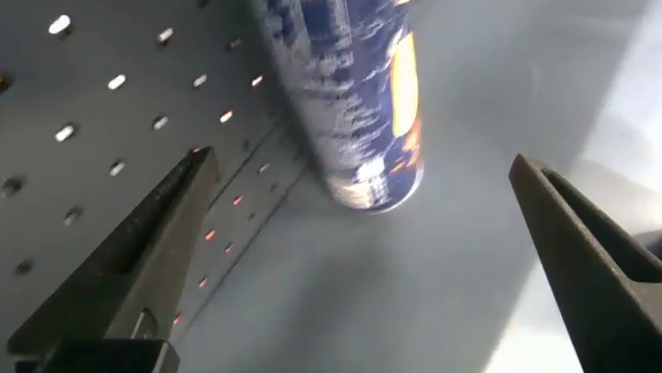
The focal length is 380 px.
Which object lies further away from the lens, the spot at (x=29, y=73) or the blue chips can at (x=352, y=100)?
Answer: The blue chips can at (x=352, y=100) is the farther one.
At what distance from the camera does the spot at (x=70, y=84) appear?
Answer: That's 12.7 centimetres.
From this vantage point, how far off is the spot at (x=233, y=62)?
Answer: Close to 18.2 centimetres.
How far apart, point to point, are the blue chips can at (x=352, y=100) and the spot at (x=600, y=370)?
Answer: It's about 11.8 centimetres.
If I drew a straight line from the spot at (x=121, y=29) to the spot at (x=70, y=84), how long would it be?
Answer: About 2.6 centimetres apart.
Please determine whether the spot at (x=613, y=257) is closer to the camera than the spot at (x=121, y=29). Reply YES or NO.
Answer: YES
